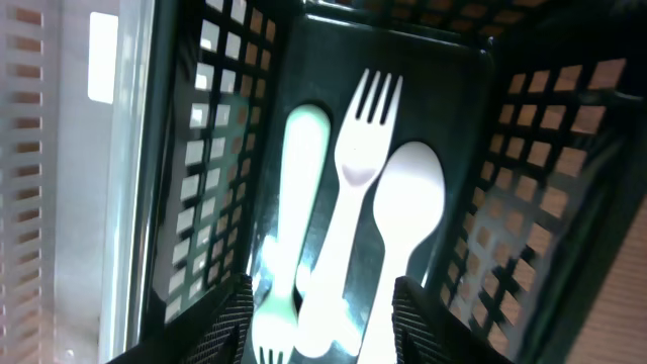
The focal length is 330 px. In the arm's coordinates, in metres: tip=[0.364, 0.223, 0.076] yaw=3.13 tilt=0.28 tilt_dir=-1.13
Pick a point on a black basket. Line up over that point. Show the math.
Black basket: at (522, 70)
Going straight down, the gripper lands at: (339, 224)
Error right in the image ≈ 0.073 m
Error up in the image ≈ 0.073 m
Image right, in the arm's axes = (cos(yaw), sin(yaw)) = (cos(3.13), sin(3.13)) = (-1.000, 0.012)
Image up, in the arm's axes = (-sin(yaw), cos(yaw)) = (-0.012, -1.000)
Move = error right * image right + error up * image up = 0.073 * (-1.000, 0.012) + 0.073 * (-0.012, -1.000) = (-0.074, -0.072) m
Goal = tip + move = (0.364, 0.223) + (-0.074, -0.072) = (0.290, 0.151) m
Length of the move = sqrt((-0.074)^2 + (-0.072)^2) = 0.103 m
Lined up to begin with (within 0.02 m)? 0.103 >= 0.02, so no
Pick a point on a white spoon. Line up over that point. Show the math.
White spoon: at (409, 193)
Going straight down, the gripper lands at: (339, 224)
Error right in the image ≈ 0.033 m
Error up in the image ≈ 0.019 m
Image right, in the arm's axes = (cos(yaw), sin(yaw)) = (cos(3.13), sin(3.13)) = (-1.000, 0.012)
Image up, in the arm's axes = (-sin(yaw), cos(yaw)) = (-0.012, -1.000)
Move = error right * image right + error up * image up = 0.033 * (-1.000, 0.012) + 0.019 * (-0.012, -1.000) = (-0.033, -0.019) m
Goal = tip + move = (0.364, 0.223) + (-0.033, -0.019) = (0.331, 0.204) m
Length of the move = sqrt((-0.033)^2 + (-0.019)^2) = 0.038 m
Lined up to begin with (within 0.02 m)? 0.038 >= 0.02, so no
